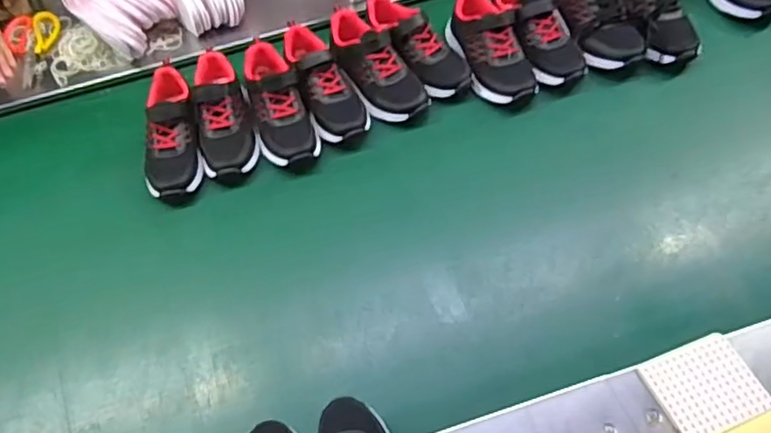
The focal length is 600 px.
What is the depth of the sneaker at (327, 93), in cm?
98.3
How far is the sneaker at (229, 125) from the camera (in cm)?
97.1
